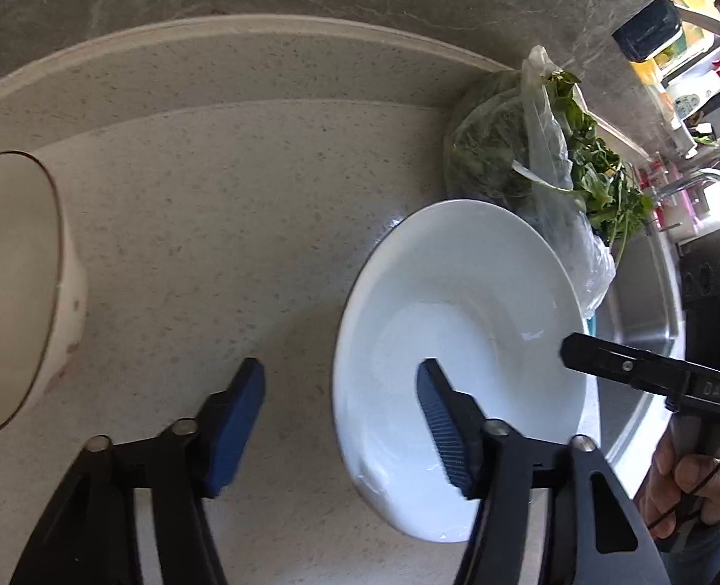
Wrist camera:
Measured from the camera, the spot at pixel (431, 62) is 207 mm away.
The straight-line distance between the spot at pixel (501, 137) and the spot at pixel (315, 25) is 159 mm.
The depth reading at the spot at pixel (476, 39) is 188 mm.
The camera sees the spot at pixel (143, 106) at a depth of 148 mm.
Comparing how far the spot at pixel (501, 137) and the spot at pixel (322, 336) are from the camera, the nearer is the spot at pixel (322, 336).
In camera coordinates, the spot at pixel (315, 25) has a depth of 150 mm.
